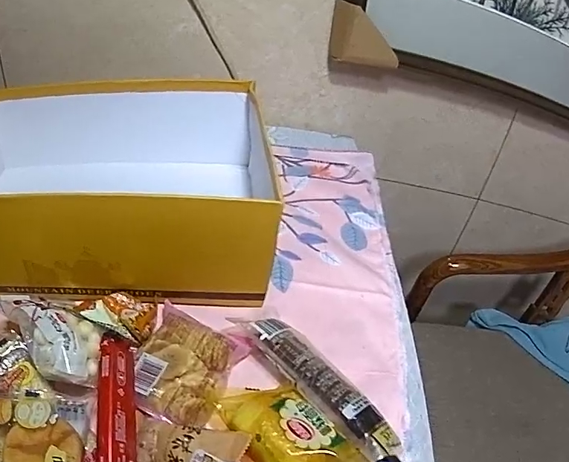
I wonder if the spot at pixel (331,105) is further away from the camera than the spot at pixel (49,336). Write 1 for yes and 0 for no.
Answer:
1
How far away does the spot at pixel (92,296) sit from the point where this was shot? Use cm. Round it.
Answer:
37cm
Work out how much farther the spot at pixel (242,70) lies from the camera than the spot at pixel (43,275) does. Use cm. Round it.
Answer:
28cm
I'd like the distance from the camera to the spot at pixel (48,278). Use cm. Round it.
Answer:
35cm
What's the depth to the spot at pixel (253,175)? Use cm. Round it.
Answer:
52cm
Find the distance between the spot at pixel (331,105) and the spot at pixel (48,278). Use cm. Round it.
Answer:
47cm
